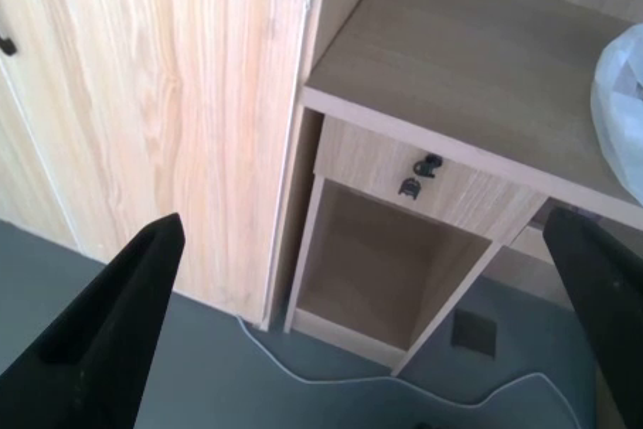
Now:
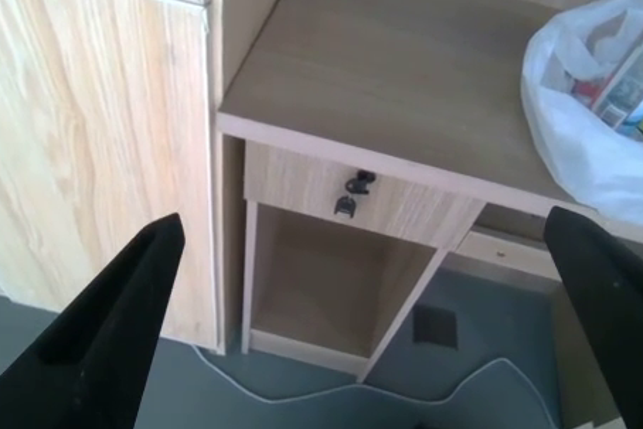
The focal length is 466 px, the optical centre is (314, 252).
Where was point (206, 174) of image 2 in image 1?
[283, 145]
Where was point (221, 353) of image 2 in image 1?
[264, 328]
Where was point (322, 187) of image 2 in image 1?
[390, 167]
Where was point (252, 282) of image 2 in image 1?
[306, 259]
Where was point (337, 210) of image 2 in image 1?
[402, 191]
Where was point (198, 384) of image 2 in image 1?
[240, 355]
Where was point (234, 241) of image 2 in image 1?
[295, 217]
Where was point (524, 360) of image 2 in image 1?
[562, 378]
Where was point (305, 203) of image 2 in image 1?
[371, 181]
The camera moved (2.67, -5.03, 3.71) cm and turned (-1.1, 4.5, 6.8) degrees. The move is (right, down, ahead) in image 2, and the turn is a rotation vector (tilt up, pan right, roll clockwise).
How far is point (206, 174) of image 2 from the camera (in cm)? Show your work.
In image 1: (283, 145)
Lens distortion: small
Without the rotation = (283, 145) rotated by (1.1, -4.5, -6.8) degrees = (233, 141)
Disparity in y = 141 − 174 = -33 px
Pixels from centre = 141 − 252 = -111 px
Depth = (focal length × move down − pixels from centre × move ahead) ÷ disparity = (466 × (-5.03) − (-111) × 3.71) ÷ (-33) = (-2343.98 − (-411.81)) ÷ (-33) = -1932.17 ÷ (-33) = 58.6 cm
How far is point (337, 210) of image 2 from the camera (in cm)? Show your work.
In image 1: (402, 191)
Lens distortion: small
Without the rotation = (402, 191) rotated by (1.1, -4.5, -6.8) degrees = (357, 175)
Disparity in y = 175 − 210 = -35 px
Pixels from centre = 175 − 252 = -77 px
Depth = (focal length × move down − pixels from centre × move ahead) ÷ disparity = (466 × (-5.03) − (-77) × 3.71) ÷ (-35) = (-2343.98 − (-285.67)) ÷ (-35) = -2058.31 ÷ (-35) = 58.8 cm
